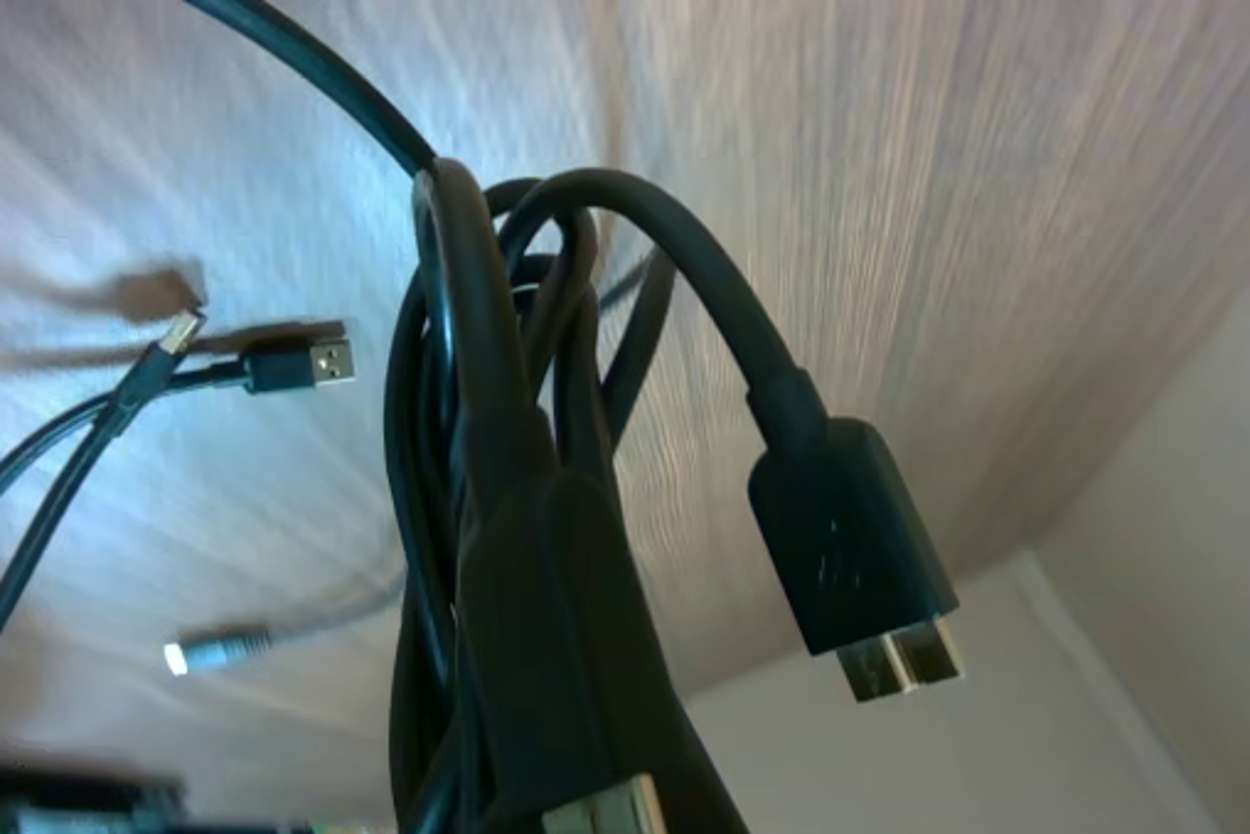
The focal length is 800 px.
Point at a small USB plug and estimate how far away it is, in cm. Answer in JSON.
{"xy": [289, 365], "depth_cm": 23.9}
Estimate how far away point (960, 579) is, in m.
0.850
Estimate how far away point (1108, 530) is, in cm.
70.2
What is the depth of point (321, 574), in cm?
36.2
